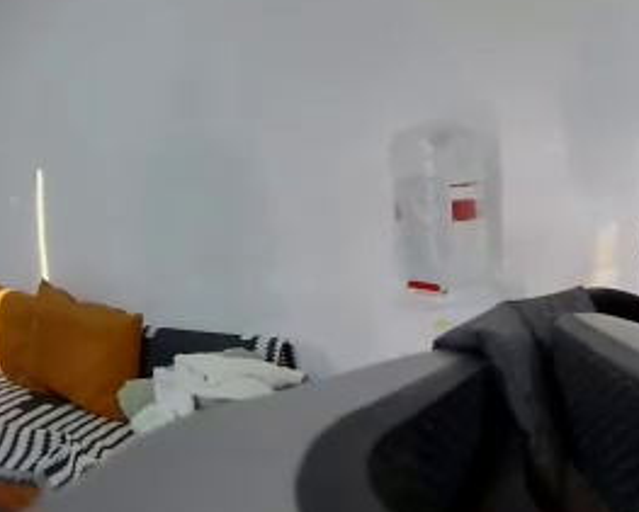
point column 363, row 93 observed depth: 1.160 m.
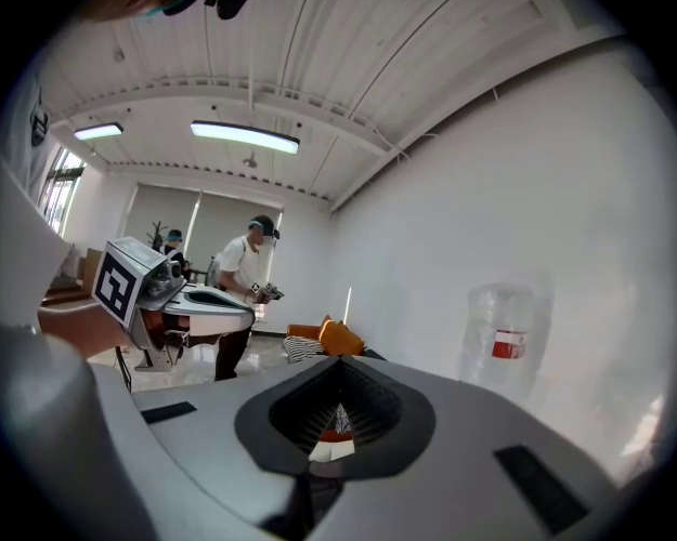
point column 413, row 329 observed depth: 1.064 m.
